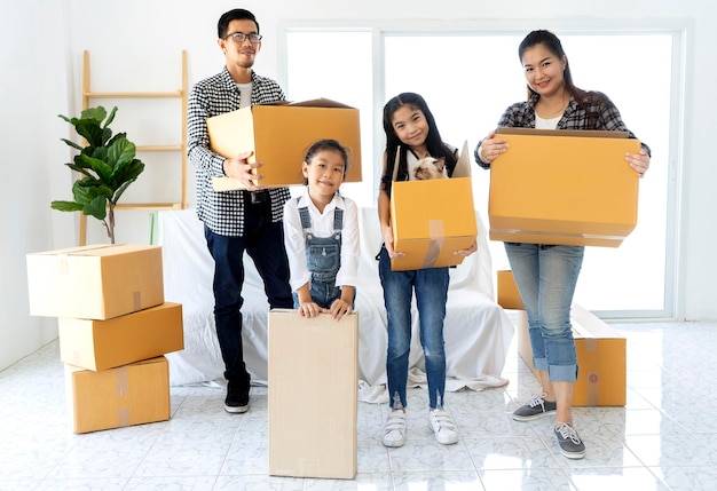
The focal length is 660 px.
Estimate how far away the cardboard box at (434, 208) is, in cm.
195.9
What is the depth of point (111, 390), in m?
2.412
